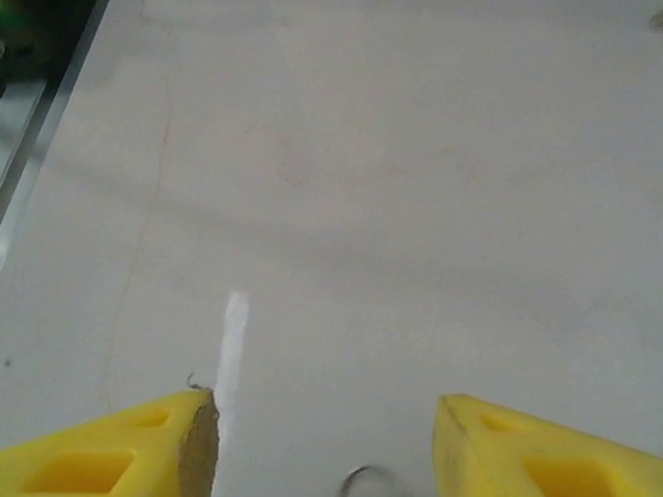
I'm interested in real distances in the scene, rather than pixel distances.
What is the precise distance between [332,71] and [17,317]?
5.76 inches

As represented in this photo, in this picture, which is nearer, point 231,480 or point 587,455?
point 587,455

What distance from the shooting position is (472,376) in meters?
0.151

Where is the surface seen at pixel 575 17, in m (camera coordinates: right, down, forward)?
(0.092, -0.087, 0.206)

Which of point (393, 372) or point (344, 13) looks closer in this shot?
point (393, 372)

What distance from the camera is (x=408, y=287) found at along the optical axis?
0.167 metres

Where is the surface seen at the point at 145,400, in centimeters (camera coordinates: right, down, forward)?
(-5.5, 4.5, 16.5)

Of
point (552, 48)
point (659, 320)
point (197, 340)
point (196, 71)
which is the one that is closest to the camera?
point (659, 320)

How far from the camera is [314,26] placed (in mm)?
231

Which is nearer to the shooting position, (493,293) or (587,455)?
(587,455)

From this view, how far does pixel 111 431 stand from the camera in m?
0.076

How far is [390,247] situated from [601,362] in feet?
0.217

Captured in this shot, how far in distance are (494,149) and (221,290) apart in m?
0.101

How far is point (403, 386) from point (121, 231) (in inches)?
4.47

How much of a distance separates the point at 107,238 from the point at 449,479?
0.153 meters

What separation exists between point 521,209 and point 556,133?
1.28 inches

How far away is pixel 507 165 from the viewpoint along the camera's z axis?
18.1cm

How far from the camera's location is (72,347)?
0.178m

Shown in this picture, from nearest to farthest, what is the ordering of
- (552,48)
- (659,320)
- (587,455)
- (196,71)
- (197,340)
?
(587,455), (659,320), (197,340), (552,48), (196,71)

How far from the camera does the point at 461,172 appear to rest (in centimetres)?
18.3

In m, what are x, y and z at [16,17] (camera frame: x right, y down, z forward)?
(-0.155, -0.114, 0.261)

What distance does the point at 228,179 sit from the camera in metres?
0.199

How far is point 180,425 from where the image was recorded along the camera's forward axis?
0.078 meters
